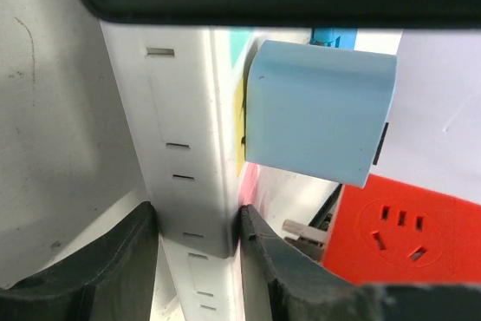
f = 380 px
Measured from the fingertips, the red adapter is 83 mm away.
